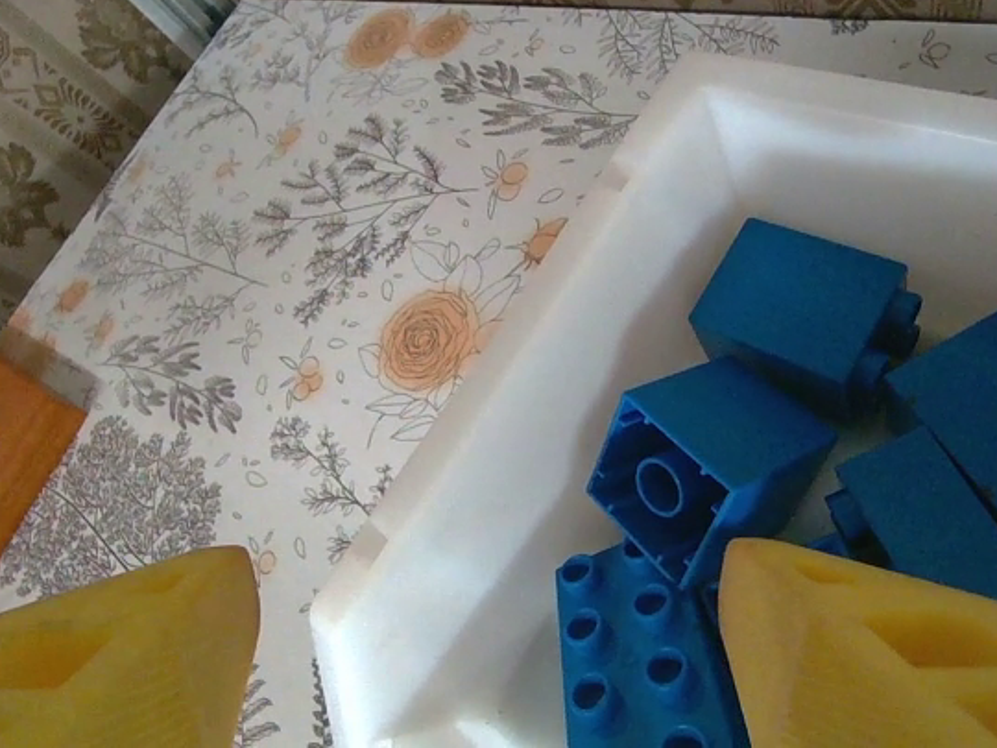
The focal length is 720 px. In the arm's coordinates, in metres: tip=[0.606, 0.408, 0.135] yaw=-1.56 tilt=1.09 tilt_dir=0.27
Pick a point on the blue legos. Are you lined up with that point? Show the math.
Blue legos: at (752, 436)
Spot straight below the gripper: (635, 648)
Gap right in the picture ≈ 0.031 m
Gap up in the picture ≈ 0.038 m
Picture right, in the arm's axes = (cos(yaw), sin(yaw)) = (cos(-1.56), sin(-1.56)) = (0.011, -1.000)
Picture up, in the arm's axes = (-sin(yaw), cos(yaw)) = (1.000, 0.011)
Move = gap right * picture right + gap up * picture up = 0.031 * (0.011, -1.000) + 0.038 * (1.000, 0.011) = (0.038, -0.031) m
Goal = tip + move = (0.606, 0.408) + (0.038, -0.031) = (0.644, 0.377) m
Distance to move = sqrt(0.038^2 + (-0.031)^2) = 0.049 m
Lined up (within 0.02 m)? 0.049 >= 0.02, so no
